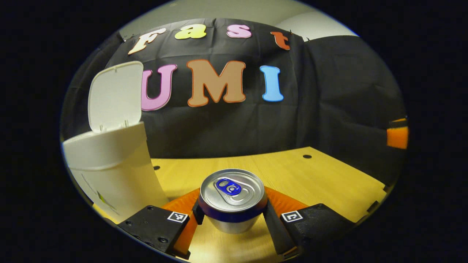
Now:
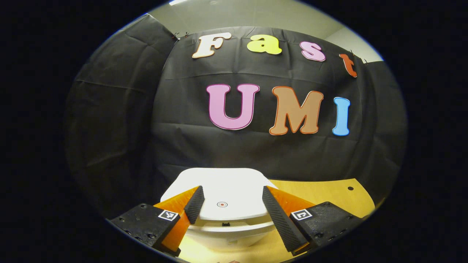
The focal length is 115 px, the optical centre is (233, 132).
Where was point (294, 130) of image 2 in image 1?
[216, 100]
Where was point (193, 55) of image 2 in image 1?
[129, 52]
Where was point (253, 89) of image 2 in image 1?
[171, 68]
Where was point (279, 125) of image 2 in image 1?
[197, 96]
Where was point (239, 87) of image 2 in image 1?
[159, 70]
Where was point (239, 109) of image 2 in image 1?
[159, 89]
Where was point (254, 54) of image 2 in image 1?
[179, 41]
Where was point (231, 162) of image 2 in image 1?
[160, 145]
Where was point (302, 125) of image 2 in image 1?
[224, 94]
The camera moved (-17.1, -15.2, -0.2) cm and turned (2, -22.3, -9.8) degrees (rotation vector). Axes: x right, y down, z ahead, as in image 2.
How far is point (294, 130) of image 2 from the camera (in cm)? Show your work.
Match in image 1: (216, 100)
Lens distortion: too large to triangulate
Depth ≈ 58.1 cm
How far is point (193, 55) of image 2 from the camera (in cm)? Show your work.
Match in image 1: (129, 52)
Lens distortion: too large to triangulate
Depth ≈ 61.7 cm
